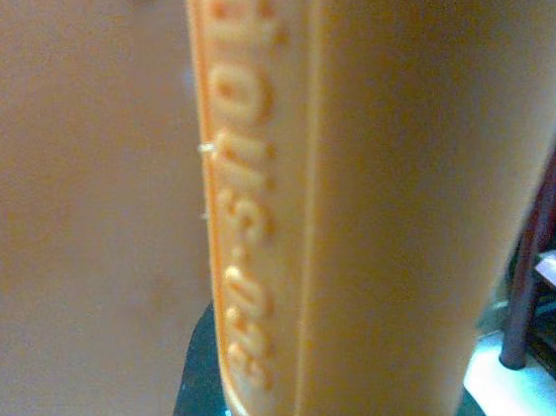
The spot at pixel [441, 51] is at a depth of 46 mm.
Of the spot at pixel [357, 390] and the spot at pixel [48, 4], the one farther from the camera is the spot at pixel [48, 4].
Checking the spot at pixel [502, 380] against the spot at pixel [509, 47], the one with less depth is the spot at pixel [509, 47].
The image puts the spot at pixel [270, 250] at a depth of 61 mm.
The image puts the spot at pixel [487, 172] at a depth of 53 mm.
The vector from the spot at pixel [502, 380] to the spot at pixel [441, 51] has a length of 1027 mm.
